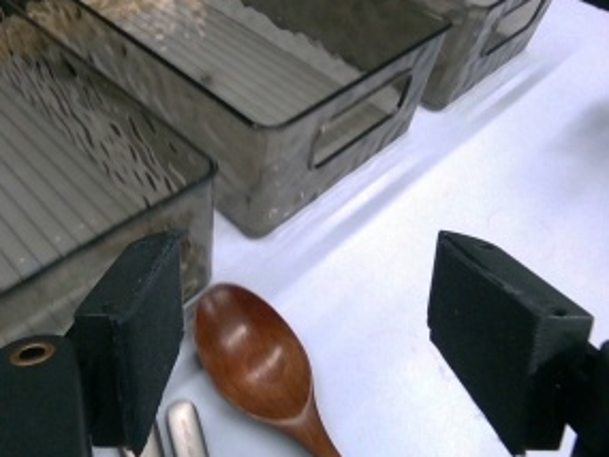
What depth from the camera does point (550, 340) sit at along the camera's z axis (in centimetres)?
7.2

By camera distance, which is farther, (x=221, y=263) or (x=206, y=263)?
(x=221, y=263)

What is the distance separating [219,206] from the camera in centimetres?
25.4

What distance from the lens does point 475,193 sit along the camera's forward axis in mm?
299

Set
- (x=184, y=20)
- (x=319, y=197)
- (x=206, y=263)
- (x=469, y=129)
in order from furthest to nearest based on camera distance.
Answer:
(x=184, y=20), (x=469, y=129), (x=319, y=197), (x=206, y=263)

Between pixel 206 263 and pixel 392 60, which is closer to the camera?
pixel 206 263

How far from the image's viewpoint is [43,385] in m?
0.06

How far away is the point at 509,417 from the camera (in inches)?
3.09

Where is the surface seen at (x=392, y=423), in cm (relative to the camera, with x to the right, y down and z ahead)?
(3.7, 8.5, 20.2)

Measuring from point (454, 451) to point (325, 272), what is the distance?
0.10m

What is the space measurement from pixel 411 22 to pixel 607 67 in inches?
9.21

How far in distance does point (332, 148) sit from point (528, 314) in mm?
201

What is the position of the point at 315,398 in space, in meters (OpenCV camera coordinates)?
(0.004, 0.075, 0.203)

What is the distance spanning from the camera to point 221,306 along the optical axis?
0.20 metres

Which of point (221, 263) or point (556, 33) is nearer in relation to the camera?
point (221, 263)

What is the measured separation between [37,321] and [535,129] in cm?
34.2

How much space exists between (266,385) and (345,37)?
9.58 inches

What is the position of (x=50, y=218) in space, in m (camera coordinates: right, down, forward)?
(-0.137, -0.005, 0.238)

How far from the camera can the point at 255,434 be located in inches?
7.49

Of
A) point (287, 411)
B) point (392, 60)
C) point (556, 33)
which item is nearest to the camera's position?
point (287, 411)

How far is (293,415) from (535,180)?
0.23 metres

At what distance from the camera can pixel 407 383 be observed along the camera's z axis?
215 mm

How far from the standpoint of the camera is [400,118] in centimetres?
30.1
